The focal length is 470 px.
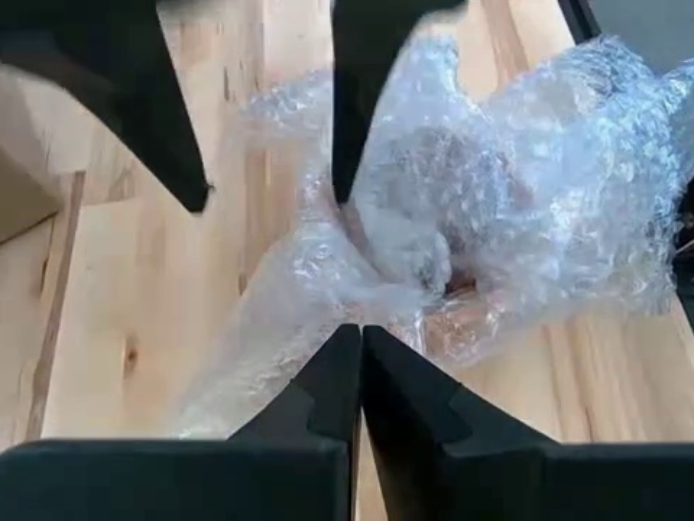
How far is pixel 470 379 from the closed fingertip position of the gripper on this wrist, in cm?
16.4

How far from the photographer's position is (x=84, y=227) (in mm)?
310

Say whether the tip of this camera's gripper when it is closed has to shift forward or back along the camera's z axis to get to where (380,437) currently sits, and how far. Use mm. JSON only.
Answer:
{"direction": "back", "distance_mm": 23}

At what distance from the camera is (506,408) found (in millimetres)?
249

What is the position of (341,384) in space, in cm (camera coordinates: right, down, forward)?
(-0.1, 1.9, 7.4)

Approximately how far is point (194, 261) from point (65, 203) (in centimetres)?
11.2

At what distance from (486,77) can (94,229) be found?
29.5 cm

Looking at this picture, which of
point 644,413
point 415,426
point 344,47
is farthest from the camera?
point 644,413

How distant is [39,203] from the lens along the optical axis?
30.1 cm

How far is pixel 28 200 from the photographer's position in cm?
29.4

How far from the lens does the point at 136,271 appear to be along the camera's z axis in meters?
0.29

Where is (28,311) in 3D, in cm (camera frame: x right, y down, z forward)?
(-20.4, 3.3, 28.7)

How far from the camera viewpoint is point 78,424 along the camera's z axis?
25.6 cm

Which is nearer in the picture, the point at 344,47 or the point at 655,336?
the point at 344,47

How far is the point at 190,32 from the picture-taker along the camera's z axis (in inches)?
15.04

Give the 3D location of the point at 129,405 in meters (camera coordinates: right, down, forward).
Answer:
(-0.125, 0.083, 0.259)

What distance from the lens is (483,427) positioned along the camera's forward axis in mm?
62

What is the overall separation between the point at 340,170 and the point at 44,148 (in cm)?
29.6

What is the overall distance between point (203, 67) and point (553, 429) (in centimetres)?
34.6

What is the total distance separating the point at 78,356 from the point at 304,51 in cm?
27.2

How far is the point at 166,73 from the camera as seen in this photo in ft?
0.51

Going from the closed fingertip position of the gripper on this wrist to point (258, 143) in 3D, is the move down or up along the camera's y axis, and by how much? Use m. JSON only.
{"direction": "up", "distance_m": 0.103}

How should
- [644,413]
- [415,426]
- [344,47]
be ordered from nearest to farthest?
[415,426]
[344,47]
[644,413]

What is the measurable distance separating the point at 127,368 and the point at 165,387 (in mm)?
27

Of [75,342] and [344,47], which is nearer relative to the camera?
[344,47]

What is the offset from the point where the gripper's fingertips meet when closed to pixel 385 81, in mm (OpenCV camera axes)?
(7, -72, 28)
